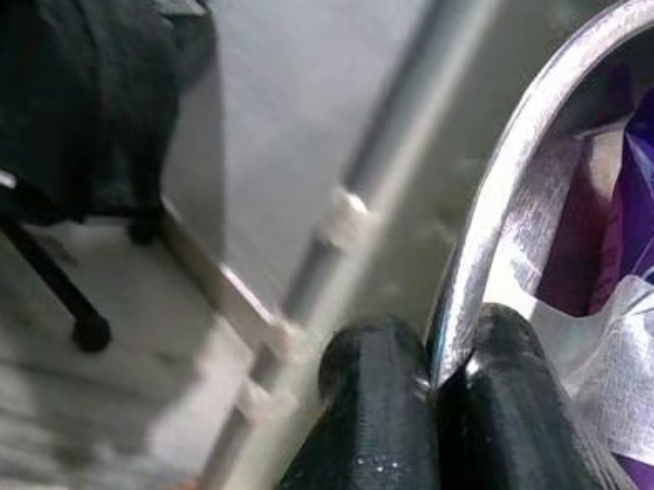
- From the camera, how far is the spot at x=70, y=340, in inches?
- 42.6 inches.
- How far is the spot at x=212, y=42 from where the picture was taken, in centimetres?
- 114.3 centimetres.
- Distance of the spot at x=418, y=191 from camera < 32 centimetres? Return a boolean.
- False
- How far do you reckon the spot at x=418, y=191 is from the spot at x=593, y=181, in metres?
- 0.329 metres.
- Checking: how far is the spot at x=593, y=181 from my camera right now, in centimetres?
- 12.5 centimetres.
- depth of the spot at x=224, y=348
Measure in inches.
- 47.0 inches.
